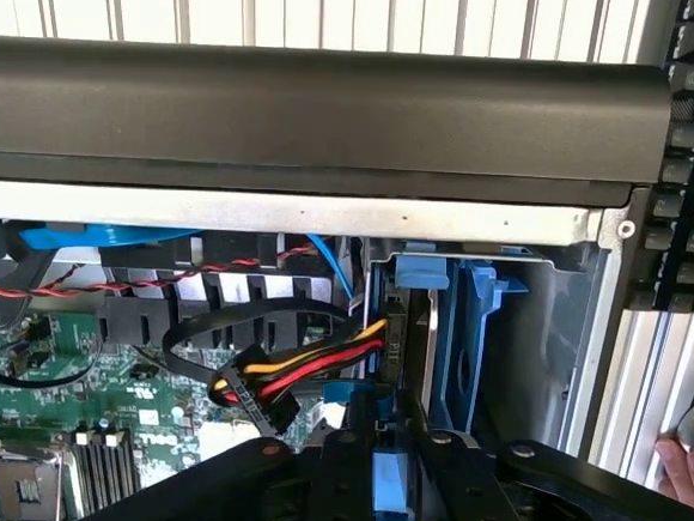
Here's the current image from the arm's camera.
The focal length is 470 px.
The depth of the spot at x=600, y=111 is 4.8 in.
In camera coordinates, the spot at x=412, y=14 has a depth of 11.0 in.
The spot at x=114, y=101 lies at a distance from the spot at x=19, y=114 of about 1.0 in.
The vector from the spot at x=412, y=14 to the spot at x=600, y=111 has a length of 7.5 in.
